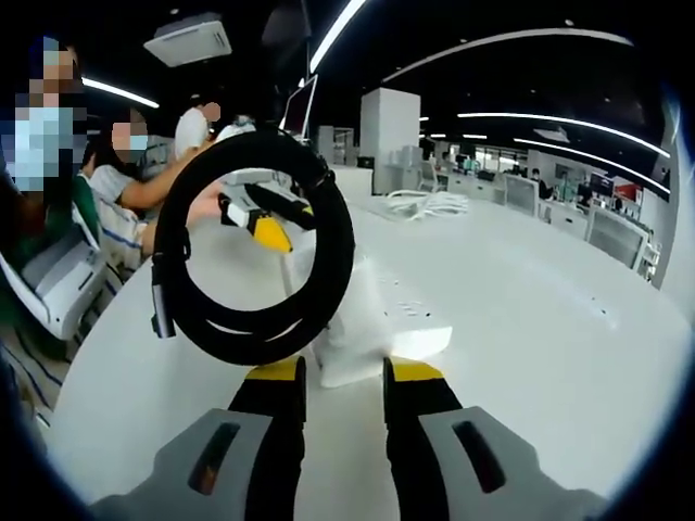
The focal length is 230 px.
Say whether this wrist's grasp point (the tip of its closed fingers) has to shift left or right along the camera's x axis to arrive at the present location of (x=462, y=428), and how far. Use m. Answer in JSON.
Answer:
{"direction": "right", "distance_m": 0.025}

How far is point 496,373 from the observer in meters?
0.130

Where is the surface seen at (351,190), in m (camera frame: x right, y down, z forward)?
(0.058, -0.667, 2.152)

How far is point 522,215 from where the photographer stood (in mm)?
688

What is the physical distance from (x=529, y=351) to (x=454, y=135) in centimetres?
562.8

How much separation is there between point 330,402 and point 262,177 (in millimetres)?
289

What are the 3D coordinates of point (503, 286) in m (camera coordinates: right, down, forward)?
(0.203, 0.034, 0.244)

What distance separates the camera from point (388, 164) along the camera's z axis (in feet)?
14.109

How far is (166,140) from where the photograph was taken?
349.1 cm

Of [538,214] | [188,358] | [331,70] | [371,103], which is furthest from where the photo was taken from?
[371,103]

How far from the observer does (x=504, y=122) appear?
3.405 meters

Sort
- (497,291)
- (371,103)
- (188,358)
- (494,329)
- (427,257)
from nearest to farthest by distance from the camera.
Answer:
1. (188,358)
2. (494,329)
3. (497,291)
4. (427,257)
5. (371,103)

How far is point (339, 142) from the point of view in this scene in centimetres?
496.8

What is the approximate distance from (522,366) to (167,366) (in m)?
0.275

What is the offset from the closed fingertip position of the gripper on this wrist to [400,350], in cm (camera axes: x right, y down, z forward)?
(2.2, 0.0, 0.2)

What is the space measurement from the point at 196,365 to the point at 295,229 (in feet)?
0.746

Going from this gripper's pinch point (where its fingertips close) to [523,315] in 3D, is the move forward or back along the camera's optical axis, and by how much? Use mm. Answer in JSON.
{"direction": "forward", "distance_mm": 62}

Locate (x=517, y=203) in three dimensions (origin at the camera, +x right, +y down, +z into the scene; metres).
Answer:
(1.669, -0.544, 1.723)

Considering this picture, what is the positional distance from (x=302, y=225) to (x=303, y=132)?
0.518 meters

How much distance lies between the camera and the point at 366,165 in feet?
14.749

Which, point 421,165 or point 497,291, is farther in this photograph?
point 421,165

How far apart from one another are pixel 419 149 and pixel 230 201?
4124mm

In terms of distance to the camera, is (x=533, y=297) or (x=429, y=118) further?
(x=429, y=118)

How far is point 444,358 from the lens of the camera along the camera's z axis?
14.8 cm

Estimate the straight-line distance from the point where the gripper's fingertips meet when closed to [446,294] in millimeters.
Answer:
144

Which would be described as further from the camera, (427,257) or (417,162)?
(417,162)

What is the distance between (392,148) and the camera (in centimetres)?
420.1
